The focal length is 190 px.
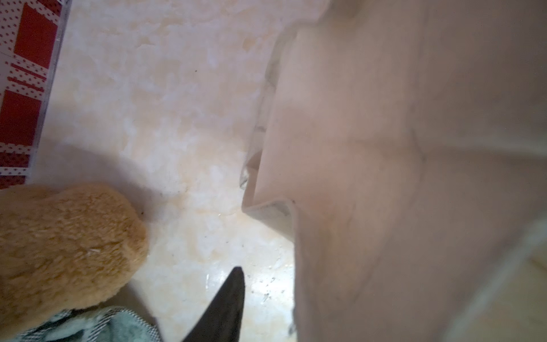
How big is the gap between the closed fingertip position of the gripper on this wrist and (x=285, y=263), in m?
0.17

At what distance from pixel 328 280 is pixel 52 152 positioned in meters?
0.37

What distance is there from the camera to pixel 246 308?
0.815ft

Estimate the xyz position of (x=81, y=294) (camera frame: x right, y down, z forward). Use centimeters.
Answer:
(-18.2, 11.0, 17.9)

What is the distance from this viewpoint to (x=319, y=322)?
0.08 meters

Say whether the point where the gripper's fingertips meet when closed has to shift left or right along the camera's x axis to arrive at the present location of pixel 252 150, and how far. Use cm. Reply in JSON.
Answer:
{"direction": "left", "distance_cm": 3.1}

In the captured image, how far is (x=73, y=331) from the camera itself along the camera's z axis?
21.2 cm

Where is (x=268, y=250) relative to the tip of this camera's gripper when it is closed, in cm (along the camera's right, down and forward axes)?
(-1.0, 5.0, 15.6)

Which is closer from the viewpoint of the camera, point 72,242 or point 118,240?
point 72,242

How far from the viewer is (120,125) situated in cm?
25.4

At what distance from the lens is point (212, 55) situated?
0.848 ft

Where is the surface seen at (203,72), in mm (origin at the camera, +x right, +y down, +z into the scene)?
(-97, -121, 257)

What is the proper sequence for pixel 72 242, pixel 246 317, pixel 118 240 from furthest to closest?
pixel 246 317
pixel 118 240
pixel 72 242

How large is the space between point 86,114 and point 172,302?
0.848ft

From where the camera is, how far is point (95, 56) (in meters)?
0.26

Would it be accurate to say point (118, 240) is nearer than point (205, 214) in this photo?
Yes

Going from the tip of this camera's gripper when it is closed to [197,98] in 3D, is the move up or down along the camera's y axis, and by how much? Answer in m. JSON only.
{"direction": "up", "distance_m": 0.138}

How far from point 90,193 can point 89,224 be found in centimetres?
3.6

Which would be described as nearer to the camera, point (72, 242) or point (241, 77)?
point (72, 242)

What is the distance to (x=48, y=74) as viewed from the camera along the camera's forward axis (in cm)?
25.6

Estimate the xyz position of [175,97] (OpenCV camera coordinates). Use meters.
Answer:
(-0.134, -0.089, 0.256)

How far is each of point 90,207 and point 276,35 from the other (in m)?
0.28

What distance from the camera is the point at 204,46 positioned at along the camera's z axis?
25.9cm

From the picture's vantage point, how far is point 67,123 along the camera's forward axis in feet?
0.83

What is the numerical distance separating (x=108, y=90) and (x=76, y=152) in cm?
8.8

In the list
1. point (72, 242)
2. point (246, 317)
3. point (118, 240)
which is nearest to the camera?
point (72, 242)

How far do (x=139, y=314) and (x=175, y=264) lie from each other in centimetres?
7.5
